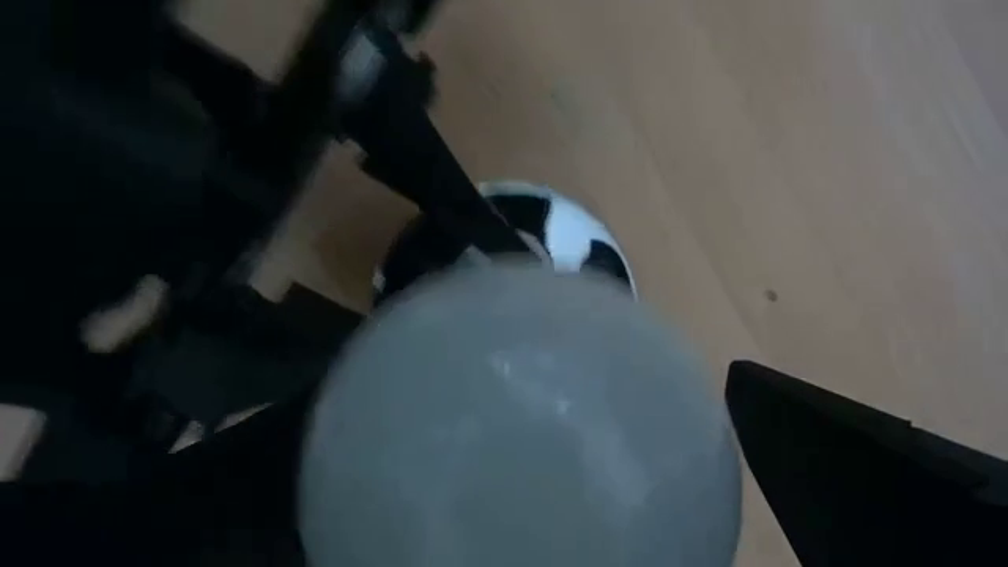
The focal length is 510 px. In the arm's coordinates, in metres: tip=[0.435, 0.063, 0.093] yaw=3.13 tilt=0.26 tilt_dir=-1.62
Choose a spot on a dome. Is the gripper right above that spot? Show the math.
Dome: at (520, 418)
Going straight down, the gripper lands at: (557, 373)
Offset right in the picture ≈ -0.009 m
Offset up in the picture ≈ 0.006 m (measured in the arm's xy plane; from this camera angle, the point appears below the landing spot)
Picture right, in the arm's axes = (cos(yaw), sin(yaw)) = (cos(3.13), sin(3.13)) = (-1.000, 0.012)
Picture up, in the arm's axes = (-sin(yaw), cos(yaw)) = (-0.012, -1.000)
Move = offset right × picture right + offset up × picture up = -0.009 × (-1.000, 0.012) + 0.006 × (-0.012, -1.000) = (0.009, -0.006) m
New position = tip + move = (0.435, 0.063) + (0.009, -0.006) = (0.444, 0.057) m
Distance to move = √(0.009² + (-0.006)²) = 0.011 m
Lined up (within 0.02 m)? 0.011 < 0.02, so yes
